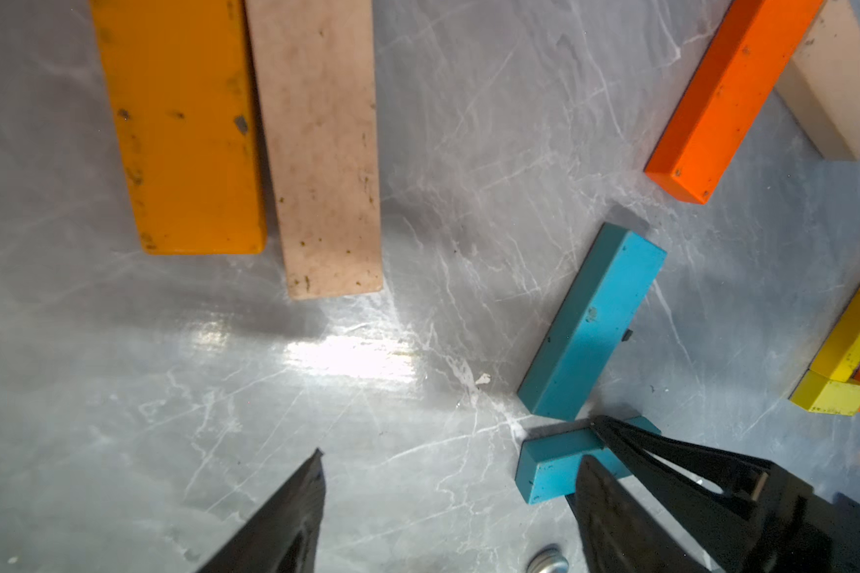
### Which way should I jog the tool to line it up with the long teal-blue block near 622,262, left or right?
right

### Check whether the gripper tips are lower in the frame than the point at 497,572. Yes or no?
no

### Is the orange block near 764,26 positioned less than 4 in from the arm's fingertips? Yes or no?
no

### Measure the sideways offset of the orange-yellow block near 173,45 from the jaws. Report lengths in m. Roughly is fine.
0.06 left

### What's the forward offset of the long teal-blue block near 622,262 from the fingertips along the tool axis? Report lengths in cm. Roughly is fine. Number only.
7

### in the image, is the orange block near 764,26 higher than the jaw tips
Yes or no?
yes

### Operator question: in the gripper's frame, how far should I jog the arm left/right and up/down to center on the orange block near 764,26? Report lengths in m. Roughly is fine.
0.12 right / 0.11 up

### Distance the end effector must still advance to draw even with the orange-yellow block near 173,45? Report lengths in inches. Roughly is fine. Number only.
1

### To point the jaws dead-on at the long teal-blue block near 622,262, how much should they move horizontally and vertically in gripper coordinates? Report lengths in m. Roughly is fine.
0.07 right / 0.03 up

